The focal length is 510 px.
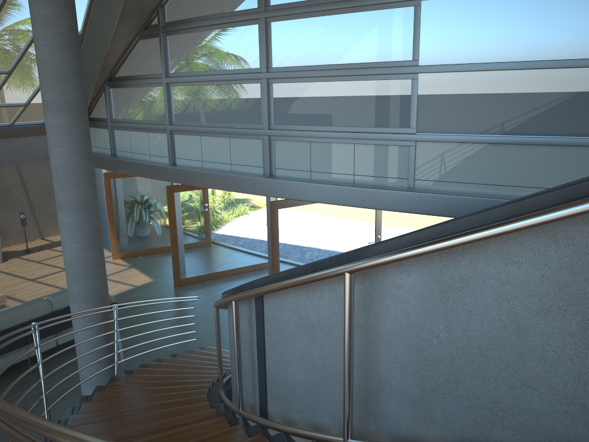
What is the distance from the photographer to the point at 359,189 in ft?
23.7

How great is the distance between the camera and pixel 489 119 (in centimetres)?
640

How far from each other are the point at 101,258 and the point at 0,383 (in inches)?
118

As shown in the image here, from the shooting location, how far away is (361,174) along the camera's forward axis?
746 cm

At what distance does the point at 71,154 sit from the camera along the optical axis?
4.70m

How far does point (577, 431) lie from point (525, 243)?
565 mm

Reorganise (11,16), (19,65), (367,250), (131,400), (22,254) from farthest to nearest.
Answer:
(22,254) → (19,65) → (11,16) → (131,400) → (367,250)

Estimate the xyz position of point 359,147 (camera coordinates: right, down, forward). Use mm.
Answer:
(945, -1062, 7384)

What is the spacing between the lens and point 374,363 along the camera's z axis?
6.58ft

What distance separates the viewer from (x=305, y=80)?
7634 millimetres

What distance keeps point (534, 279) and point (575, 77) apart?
17.7 ft

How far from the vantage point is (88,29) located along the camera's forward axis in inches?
348

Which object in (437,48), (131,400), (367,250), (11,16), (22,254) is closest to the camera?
(367,250)

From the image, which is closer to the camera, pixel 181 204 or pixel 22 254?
pixel 181 204

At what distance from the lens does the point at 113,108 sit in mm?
11261

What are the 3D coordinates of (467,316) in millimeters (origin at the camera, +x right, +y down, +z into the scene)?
(560, 309, 1647)

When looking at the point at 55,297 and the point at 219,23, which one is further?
the point at 219,23

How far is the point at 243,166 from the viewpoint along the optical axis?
28.7 feet

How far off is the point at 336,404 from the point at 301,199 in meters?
5.67

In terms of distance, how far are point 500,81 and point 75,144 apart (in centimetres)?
490

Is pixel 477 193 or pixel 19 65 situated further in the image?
pixel 19 65

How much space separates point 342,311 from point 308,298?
0.80ft

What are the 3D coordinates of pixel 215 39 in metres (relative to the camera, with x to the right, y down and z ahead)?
(-1.32, -3.04, 8.55)
